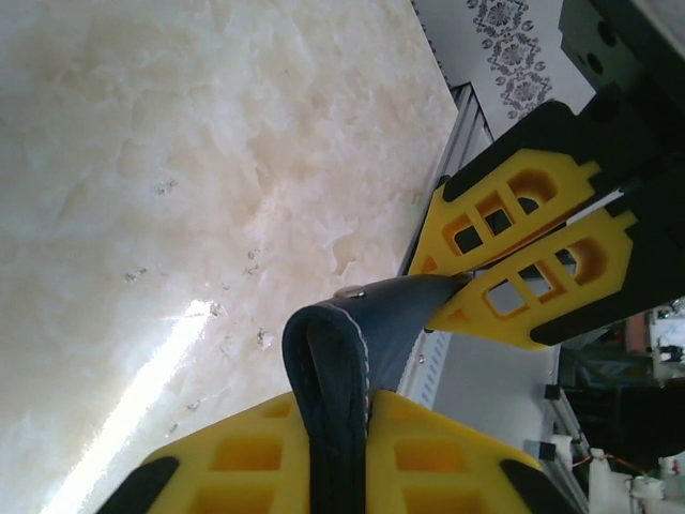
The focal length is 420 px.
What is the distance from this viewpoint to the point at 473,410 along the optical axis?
0.534 metres

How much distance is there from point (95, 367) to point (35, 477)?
0.049 meters

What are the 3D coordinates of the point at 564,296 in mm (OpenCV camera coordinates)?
(59, 9, 107)

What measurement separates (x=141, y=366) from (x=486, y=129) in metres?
0.649

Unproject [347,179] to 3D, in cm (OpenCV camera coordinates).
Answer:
(1.1, -7.2, 37.6)

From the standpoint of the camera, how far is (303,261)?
1.053ft

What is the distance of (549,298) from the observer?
0.362 feet

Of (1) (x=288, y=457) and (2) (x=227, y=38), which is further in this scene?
(2) (x=227, y=38)

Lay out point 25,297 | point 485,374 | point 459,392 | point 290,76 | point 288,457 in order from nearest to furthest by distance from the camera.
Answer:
point 288,457, point 25,297, point 290,76, point 459,392, point 485,374

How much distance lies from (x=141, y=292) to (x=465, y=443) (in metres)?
0.197

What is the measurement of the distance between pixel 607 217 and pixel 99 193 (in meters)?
0.216

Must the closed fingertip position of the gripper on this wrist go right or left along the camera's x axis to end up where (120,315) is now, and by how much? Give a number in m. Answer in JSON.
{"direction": "left", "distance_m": 0.110}

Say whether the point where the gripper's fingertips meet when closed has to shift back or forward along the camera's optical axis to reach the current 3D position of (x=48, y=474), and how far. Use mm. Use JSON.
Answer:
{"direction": "forward", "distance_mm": 88}

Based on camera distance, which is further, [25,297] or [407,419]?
[25,297]

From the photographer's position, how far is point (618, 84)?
10.7 cm

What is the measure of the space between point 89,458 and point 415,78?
49.1 cm

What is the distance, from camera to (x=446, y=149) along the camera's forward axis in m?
0.557

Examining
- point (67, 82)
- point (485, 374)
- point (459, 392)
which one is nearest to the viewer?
point (67, 82)

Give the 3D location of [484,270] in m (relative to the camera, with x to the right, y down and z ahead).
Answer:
(0.046, 0.003, 0.130)

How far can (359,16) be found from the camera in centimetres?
42.0

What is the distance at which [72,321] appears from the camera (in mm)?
195

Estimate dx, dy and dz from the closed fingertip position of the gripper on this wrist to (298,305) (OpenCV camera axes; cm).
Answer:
(-2.8, -0.1, 21.8)

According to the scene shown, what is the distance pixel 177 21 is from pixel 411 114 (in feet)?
0.978

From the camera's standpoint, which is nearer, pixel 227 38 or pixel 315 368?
pixel 315 368

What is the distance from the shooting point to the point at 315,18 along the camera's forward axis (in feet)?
1.193

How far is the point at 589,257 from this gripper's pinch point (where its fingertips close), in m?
0.074

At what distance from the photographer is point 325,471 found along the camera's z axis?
69 millimetres
